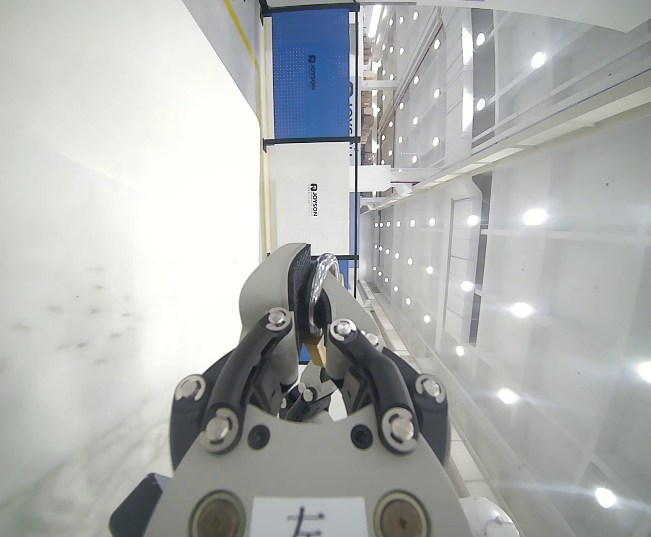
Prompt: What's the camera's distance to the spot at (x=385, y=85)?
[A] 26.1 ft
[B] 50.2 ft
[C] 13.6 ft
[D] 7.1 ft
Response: A

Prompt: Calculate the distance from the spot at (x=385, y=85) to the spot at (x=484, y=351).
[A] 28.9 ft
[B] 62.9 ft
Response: A

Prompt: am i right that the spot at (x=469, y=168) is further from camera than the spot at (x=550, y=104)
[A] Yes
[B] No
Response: A

